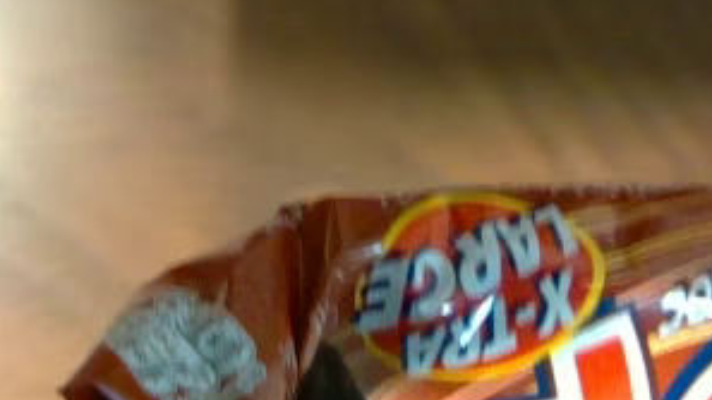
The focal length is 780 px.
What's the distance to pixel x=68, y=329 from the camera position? 15.9 centimeters
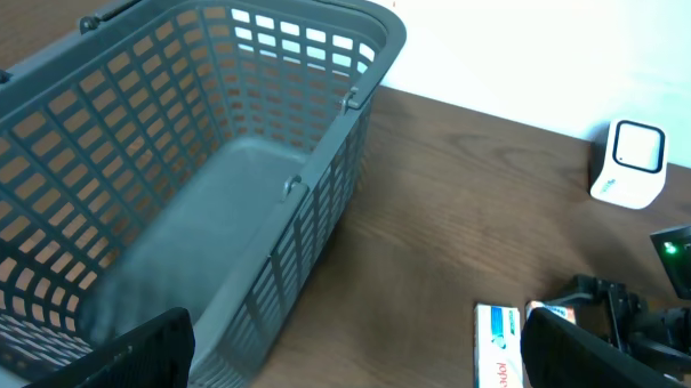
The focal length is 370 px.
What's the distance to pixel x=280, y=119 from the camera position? 56.7 centimeters
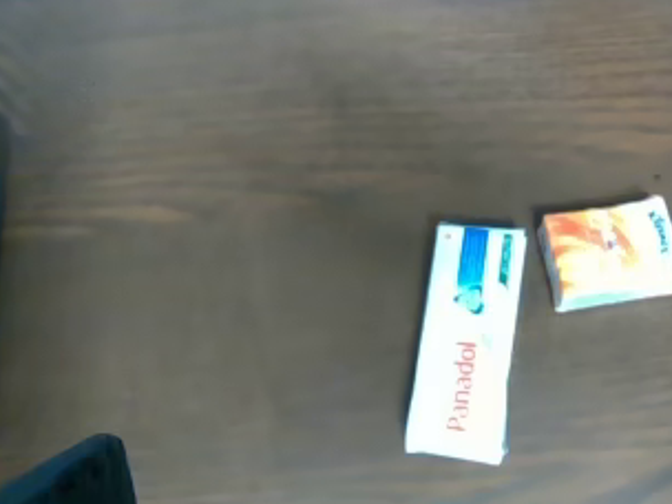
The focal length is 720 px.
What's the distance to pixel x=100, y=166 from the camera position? 47.4 centimeters
